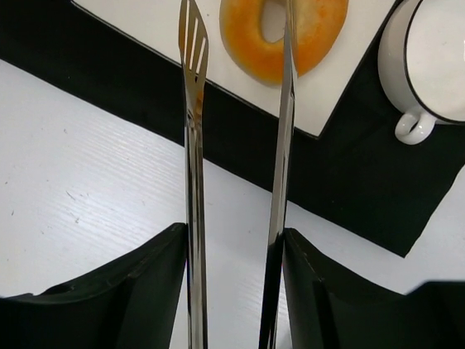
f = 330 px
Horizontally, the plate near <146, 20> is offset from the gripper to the left.
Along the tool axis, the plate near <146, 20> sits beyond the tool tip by 0.172 m.
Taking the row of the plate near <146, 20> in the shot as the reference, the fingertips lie below it.
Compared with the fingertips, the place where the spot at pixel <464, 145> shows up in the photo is higher.
